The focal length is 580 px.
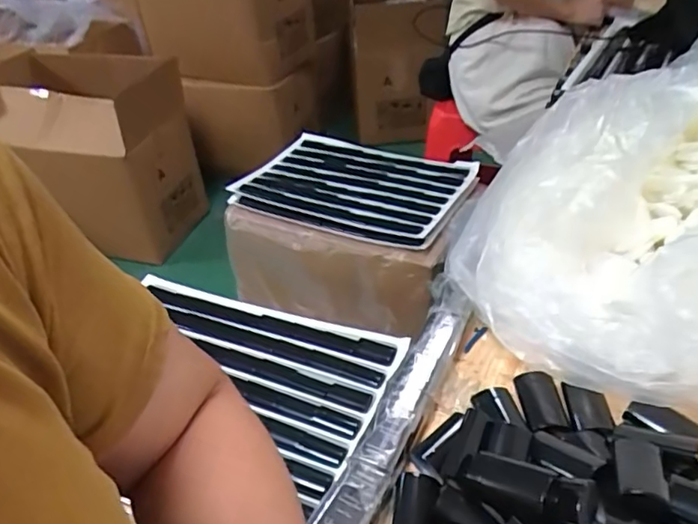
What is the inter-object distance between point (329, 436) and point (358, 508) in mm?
350

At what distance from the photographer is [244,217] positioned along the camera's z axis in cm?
135.9

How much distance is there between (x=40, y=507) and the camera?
0.586ft

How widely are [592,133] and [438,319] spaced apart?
0.274 m

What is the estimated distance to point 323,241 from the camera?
127.2 centimetres

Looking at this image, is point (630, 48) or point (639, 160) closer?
point (639, 160)

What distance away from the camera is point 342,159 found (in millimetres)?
1527

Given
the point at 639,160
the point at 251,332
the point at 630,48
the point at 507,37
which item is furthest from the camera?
the point at 507,37

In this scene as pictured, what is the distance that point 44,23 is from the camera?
2.341 meters

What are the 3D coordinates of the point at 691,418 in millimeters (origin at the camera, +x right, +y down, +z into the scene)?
(274, 125, 460)

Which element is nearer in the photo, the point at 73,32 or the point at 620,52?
the point at 620,52

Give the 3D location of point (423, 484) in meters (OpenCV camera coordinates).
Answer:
(0.057, 0.169, 0.438)

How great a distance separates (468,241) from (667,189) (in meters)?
0.271

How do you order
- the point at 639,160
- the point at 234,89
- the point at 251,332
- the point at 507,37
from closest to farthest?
the point at 639,160
the point at 251,332
the point at 507,37
the point at 234,89

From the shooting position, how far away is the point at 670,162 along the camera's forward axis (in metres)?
0.716

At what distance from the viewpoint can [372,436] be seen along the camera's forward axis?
18.13 inches

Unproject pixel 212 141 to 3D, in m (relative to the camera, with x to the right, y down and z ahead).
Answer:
(-0.584, -0.517, 2.463)

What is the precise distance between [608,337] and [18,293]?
1.339ft

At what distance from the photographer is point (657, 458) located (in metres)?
0.426

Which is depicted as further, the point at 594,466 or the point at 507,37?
the point at 507,37

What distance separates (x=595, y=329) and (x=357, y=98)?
2.574 metres

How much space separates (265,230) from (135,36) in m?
1.415

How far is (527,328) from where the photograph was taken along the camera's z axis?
47.7cm
